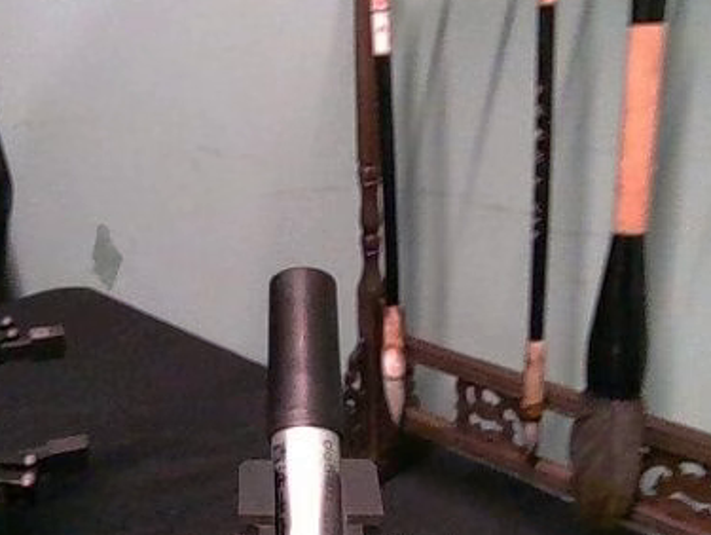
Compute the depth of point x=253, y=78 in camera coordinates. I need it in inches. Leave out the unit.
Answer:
21.9
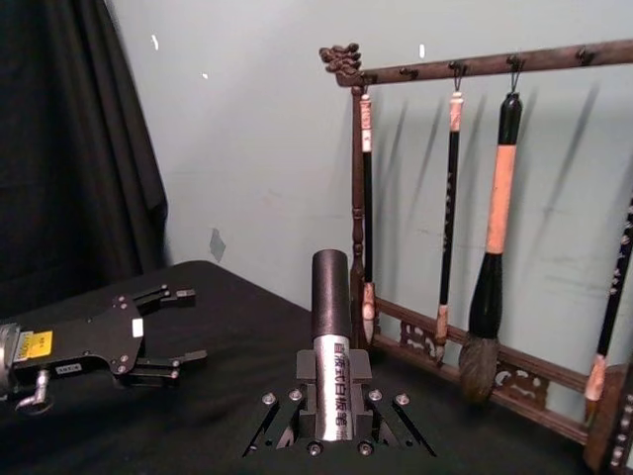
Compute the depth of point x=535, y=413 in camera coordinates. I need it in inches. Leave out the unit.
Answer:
12.7
